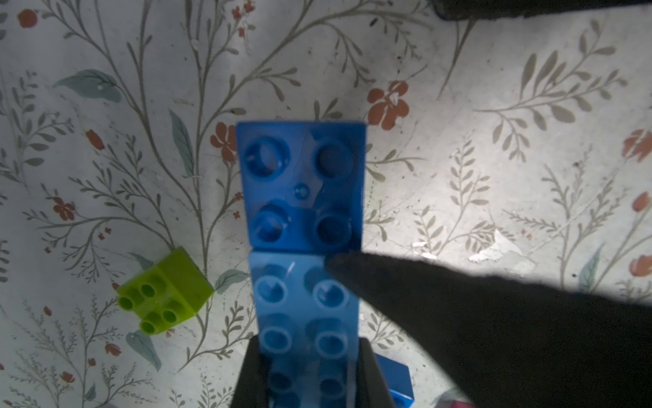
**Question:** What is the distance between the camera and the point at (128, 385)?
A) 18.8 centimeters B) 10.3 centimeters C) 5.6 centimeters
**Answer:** A)

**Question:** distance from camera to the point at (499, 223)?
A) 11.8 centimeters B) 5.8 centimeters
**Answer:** A)

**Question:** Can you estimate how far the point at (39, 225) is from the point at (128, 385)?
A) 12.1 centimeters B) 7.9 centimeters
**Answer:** A)

